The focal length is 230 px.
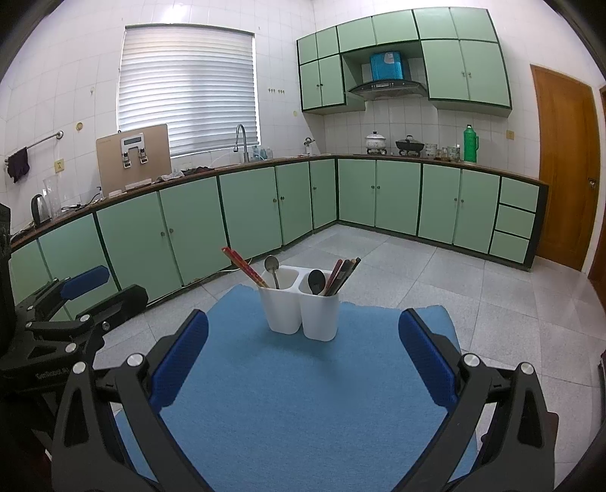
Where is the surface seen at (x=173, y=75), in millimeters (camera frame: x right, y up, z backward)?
(-1136, 1502, -1357)

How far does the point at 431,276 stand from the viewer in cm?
148.5

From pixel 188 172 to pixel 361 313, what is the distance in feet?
4.883

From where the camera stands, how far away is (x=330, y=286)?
0.344 m

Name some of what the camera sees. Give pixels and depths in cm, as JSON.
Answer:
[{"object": "dark spoon", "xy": [316, 281], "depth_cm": 42.5}, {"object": "metal spoon", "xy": [273, 269], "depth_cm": 44.8}]

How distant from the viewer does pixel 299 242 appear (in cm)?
221.1

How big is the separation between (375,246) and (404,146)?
1038mm

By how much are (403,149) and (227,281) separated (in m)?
1.997

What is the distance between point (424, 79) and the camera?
68.37 inches

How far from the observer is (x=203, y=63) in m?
1.489

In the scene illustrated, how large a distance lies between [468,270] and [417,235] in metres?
0.654

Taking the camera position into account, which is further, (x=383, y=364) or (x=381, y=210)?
(x=381, y=210)

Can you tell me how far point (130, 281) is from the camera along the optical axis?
1.152m

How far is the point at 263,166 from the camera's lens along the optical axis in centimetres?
169.1

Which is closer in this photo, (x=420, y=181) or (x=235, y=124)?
(x=420, y=181)

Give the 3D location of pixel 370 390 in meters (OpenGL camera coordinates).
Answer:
(0.107, -0.232, -0.315)

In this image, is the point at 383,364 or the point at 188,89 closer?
the point at 383,364

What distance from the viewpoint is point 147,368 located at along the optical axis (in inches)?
2.59
